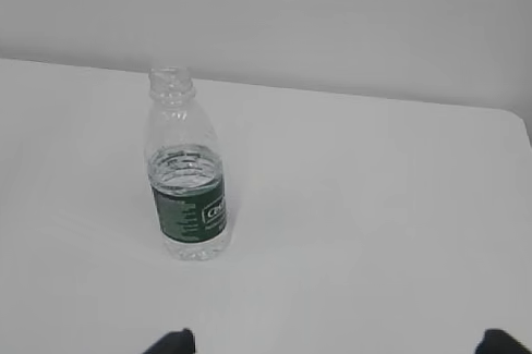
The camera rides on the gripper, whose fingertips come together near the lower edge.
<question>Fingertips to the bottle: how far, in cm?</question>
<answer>33.5 cm</answer>
